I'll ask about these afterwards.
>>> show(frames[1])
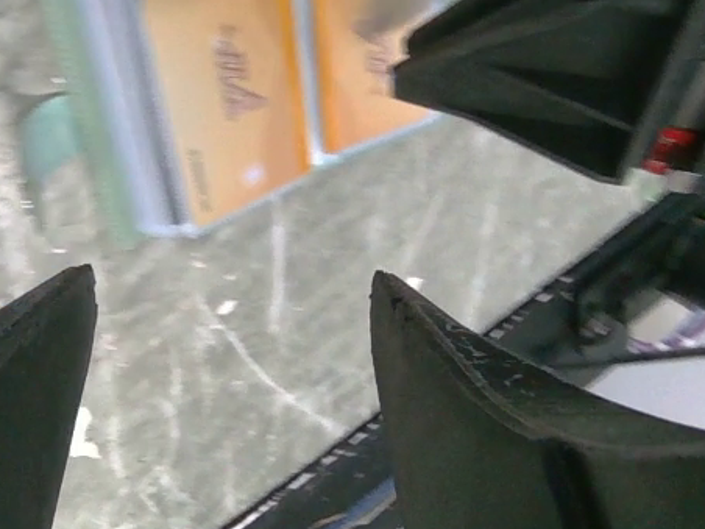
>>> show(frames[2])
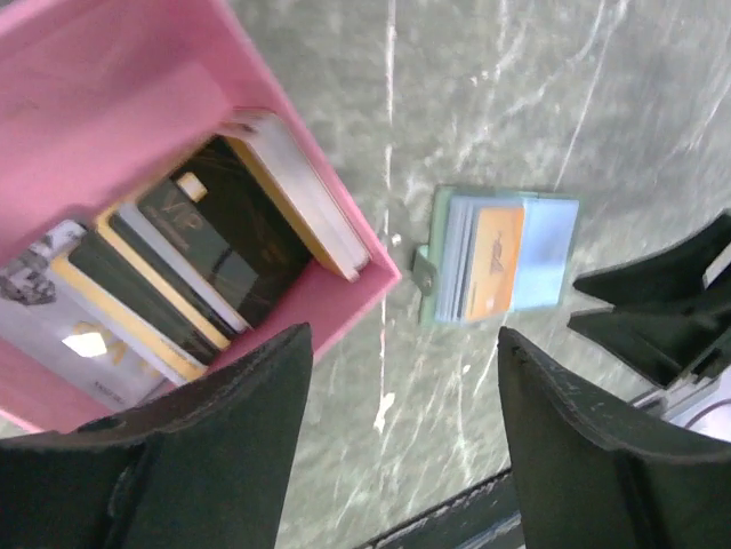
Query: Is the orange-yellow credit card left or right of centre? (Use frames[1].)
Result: left
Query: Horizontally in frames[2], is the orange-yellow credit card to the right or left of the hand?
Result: right
